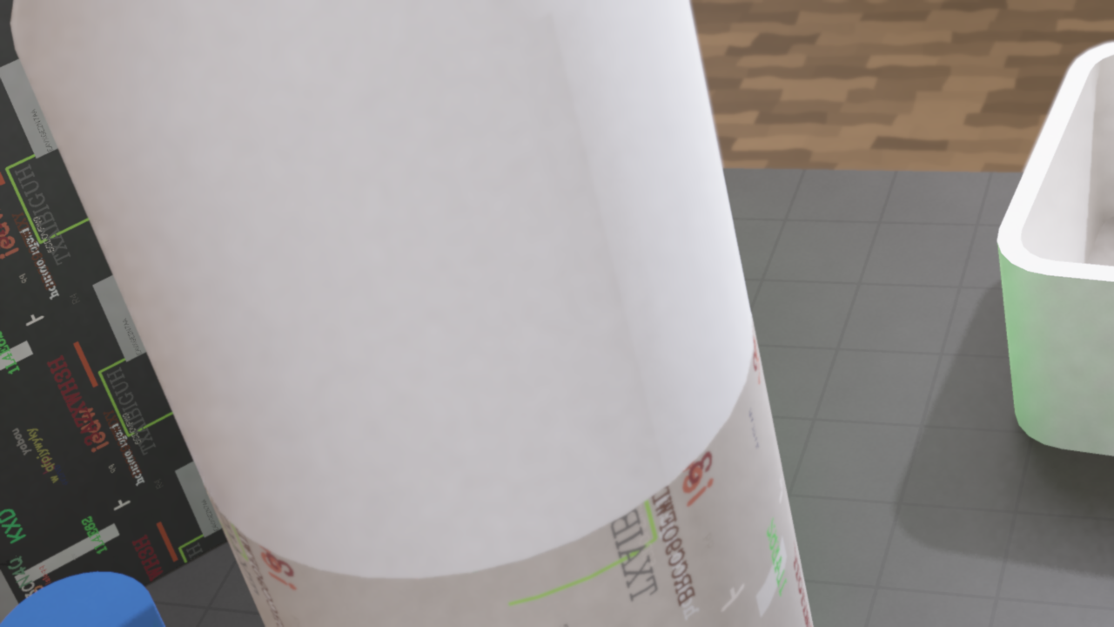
camera-to-point at (722, 497) distance	30.2 cm
lens-to-point at (112, 562) distance	52.1 cm
Distance (the point at (362, 263), the point at (528, 124))	2.7 cm
relative depth the point at (198, 443) wrt the point at (362, 263)	4.1 cm
